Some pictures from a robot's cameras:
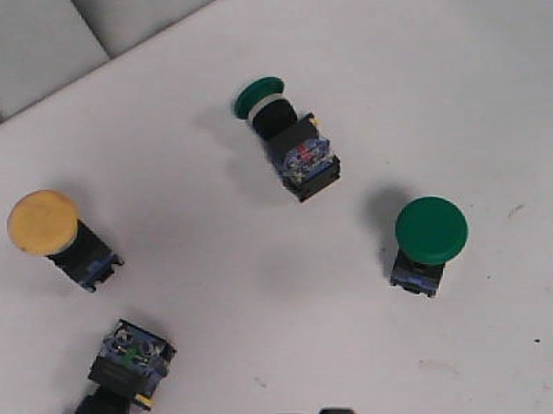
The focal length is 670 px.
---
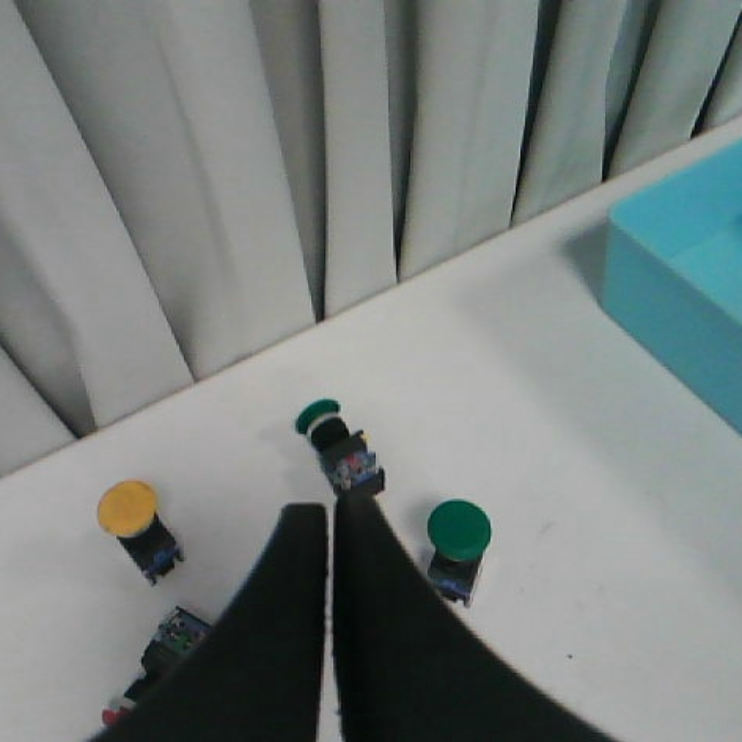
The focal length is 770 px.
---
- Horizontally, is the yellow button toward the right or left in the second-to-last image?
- Left.
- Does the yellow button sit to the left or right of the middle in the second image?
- Left.
